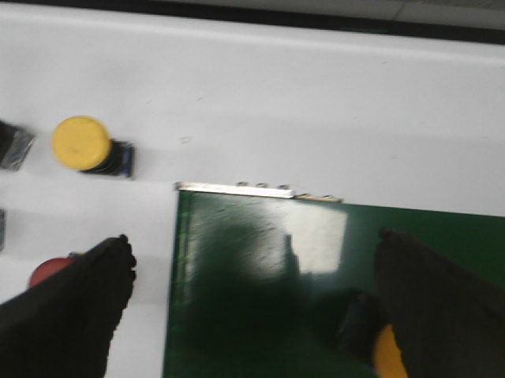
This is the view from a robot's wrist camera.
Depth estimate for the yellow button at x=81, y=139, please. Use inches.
10 in.
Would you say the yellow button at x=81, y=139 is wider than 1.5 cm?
Yes.
